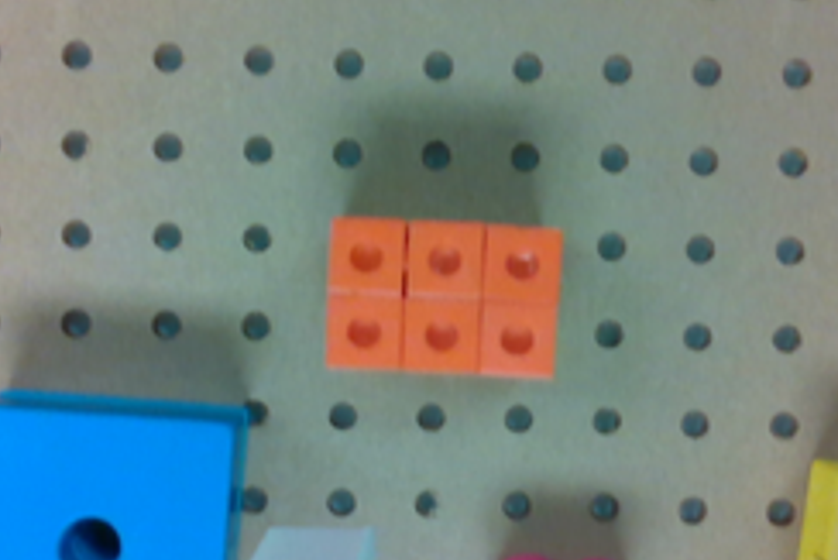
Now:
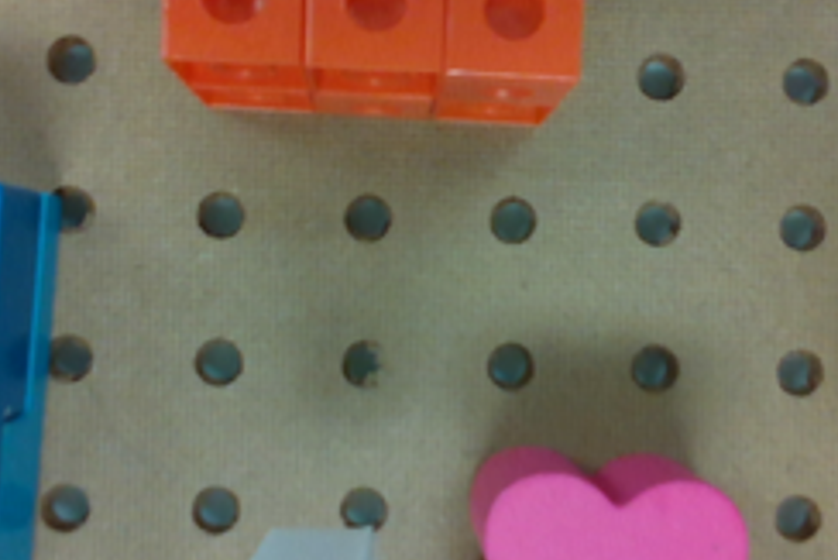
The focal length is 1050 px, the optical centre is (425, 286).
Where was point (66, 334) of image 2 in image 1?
[251, 485]
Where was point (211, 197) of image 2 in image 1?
[337, 405]
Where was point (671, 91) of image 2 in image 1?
[615, 342]
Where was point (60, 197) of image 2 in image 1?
[248, 407]
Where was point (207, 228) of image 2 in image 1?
[335, 424]
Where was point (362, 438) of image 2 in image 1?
[427, 548]
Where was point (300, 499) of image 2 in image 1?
out of view
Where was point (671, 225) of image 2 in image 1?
[615, 422]
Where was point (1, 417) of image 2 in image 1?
[229, 549]
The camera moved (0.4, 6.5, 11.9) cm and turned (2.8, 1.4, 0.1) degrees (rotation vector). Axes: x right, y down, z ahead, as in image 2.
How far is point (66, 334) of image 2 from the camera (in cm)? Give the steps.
In image 1: (251, 485)
Lens distortion: small
Corrected for the turn = (251, 485) rotated by (-2.8, -1.4, -0.1) degrees = (223, 540)
Disparity in y = 540 - 334 = 206 px
Pixels from centre = 540 - 286 = 254 px
Depth = (focal length * move down - pixels from centre * move ahead) / disparity = (1050 * 6.5 - 254 * 11.9) / 206 = (6825 - 3022.6) / 206 = 3802.4 / 206 = 18.5 cm
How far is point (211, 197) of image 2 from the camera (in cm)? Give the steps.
In image 1: (337, 405)
Lens distortion: small
Corrected for the turn = (337, 405) rotated by (-2.8, -1.4, -0.1) degrees = (311, 458)
Disparity in y = 458 - 197 = 261 px
Pixels from centre = 458 - 286 = 172 px
Depth = (focal length * move down - pixels from centre * move ahead) / disparity = (1050 * 6.5 - 172 * 11.9) / 261 = (6825 - 2046.8) / 261 = 4778.2 / 261 = 18.3 cm
